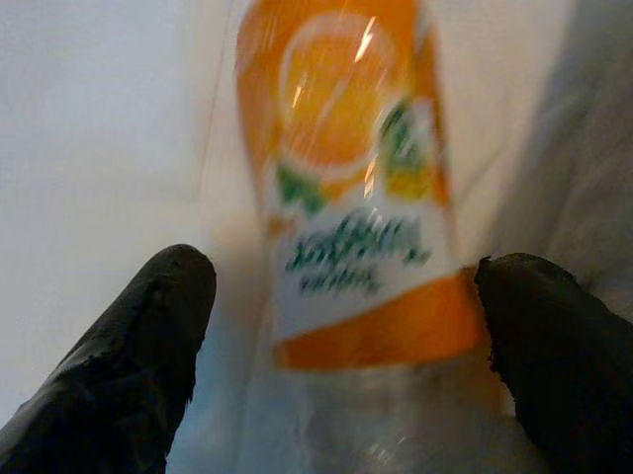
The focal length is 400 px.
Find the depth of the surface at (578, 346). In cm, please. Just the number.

6.5

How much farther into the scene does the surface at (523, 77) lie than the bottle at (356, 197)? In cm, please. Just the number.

5.7

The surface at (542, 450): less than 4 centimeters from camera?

no

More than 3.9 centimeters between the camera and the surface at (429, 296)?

yes

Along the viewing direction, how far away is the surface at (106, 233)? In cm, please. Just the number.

12.7

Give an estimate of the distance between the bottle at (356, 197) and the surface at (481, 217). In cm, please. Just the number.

5.7

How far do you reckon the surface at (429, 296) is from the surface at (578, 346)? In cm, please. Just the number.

2.8

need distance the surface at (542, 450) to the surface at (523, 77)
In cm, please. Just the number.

12.0

